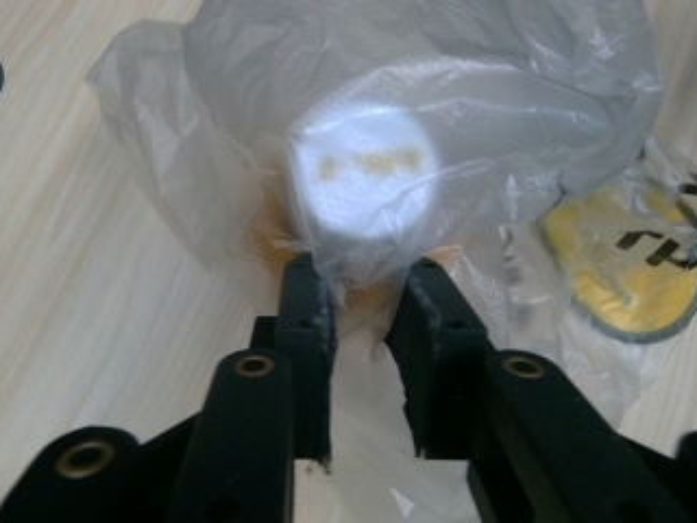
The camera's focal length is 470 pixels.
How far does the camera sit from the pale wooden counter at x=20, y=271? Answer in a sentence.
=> The range from the camera to the pale wooden counter at x=20, y=271 is 24.2 cm.
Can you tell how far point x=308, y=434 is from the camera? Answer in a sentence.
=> The estimated depth of point x=308, y=434 from the camera is 7.9 cm.
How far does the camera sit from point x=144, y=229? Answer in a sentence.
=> Point x=144, y=229 is at a depth of 25.3 cm.
